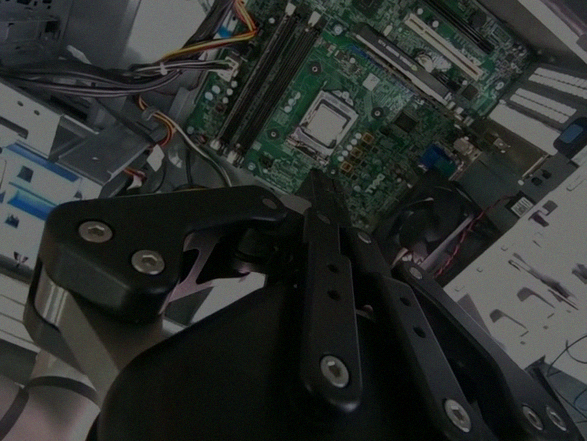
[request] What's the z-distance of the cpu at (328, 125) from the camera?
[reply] The depth is 0.357 m.
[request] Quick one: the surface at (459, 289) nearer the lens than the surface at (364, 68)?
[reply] yes
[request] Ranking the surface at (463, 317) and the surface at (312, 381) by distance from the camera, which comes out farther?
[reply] I think the surface at (463, 317).
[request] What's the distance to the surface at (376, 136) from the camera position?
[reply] Around 0.367 m.
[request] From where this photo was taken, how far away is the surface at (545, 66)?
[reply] Depth: 0.310 m.
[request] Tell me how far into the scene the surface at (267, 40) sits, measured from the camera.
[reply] About 0.313 m from the camera.
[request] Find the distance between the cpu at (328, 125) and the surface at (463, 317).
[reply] roughly 0.278 m
